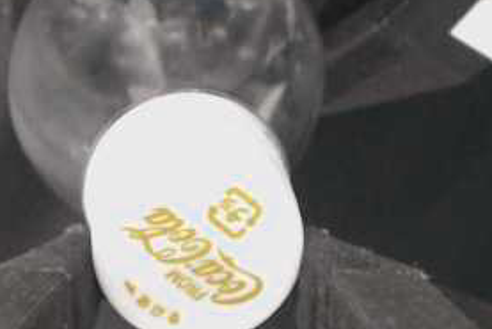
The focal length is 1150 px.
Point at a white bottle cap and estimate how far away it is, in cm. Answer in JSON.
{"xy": [190, 219], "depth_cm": 15.2}
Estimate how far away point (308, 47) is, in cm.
22.4
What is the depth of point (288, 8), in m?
0.22
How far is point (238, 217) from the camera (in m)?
0.15
